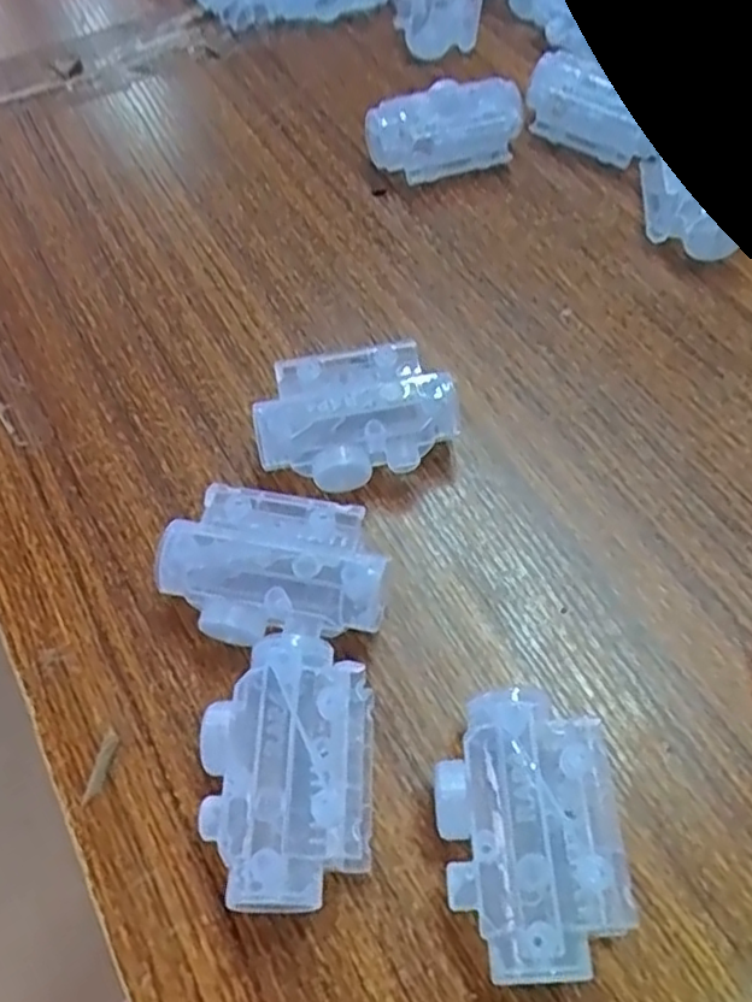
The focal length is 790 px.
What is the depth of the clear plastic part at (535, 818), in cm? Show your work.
Endpoints: (502, 689), (555, 984)
Actual span ≈ 8.0 cm
Span in the image = √((555 − 502)² + (984 − 689)²) = 300 px
Distance from the camera = focal length × actual span ÷ span in the image = 790 × 8.0 ÷ 300 = 21.1 cm
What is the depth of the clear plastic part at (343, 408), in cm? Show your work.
Endpoints: (252, 417), (460, 417)
Actual span ≈ 7.3 cm
Span in the image = 460 − 252 = 208 px
Distance from the camera = focal length × actual span ÷ span in the image = 790 × 7.3 ÷ 208 = 27.7 cm
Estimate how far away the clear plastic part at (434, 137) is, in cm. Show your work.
Endpoints: (366, 147), (522, 109)
Actual span ≈ 7.3 cm
Span in the image = √((522 − 366)² + (147 − 109)²) = 161 px
Distance from the camera = focal length × actual span ÷ span in the image = 790 × 7.3 ÷ 161 = 35.8 cm
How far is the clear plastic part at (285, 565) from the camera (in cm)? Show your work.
Endpoints: (156, 565), (387, 565)
Actual span ≈ 7.2 cm
Span in the image = 387 − 156 = 231 px
Distance from the camera = focal length × actual span ÷ span in the image = 790 × 7.2 ÷ 231 = 24.6 cm
